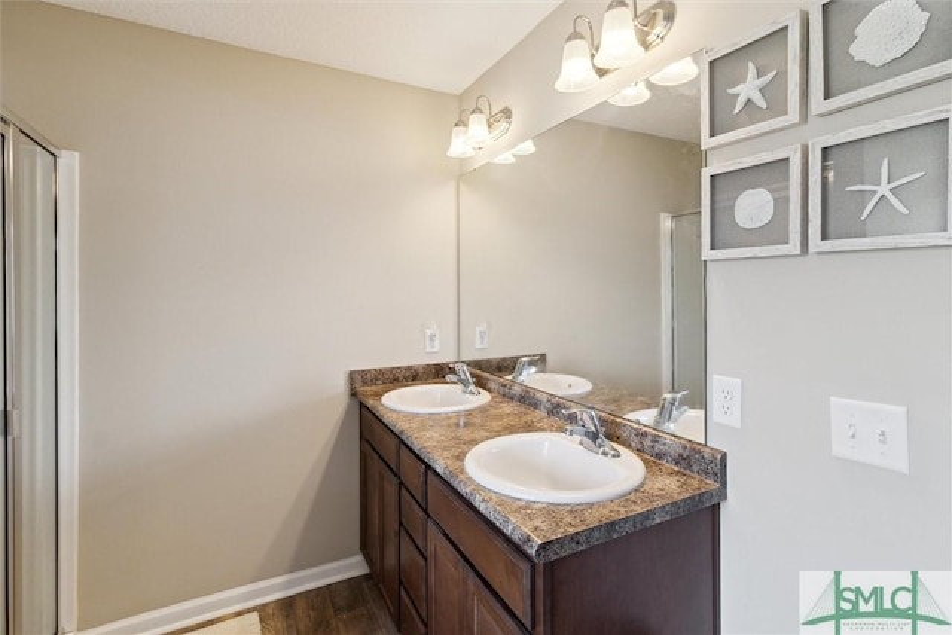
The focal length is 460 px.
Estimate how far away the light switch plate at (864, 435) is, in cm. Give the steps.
Endpoints: (830, 435), (908, 435)
Actual size ≈ 15.1 cm
Size in pixels = 908 − 830 = 78 px
Depth = focal length × actual size ÷ size in pixels = 460 × 15.1 ÷ 78 = 89.1 cm
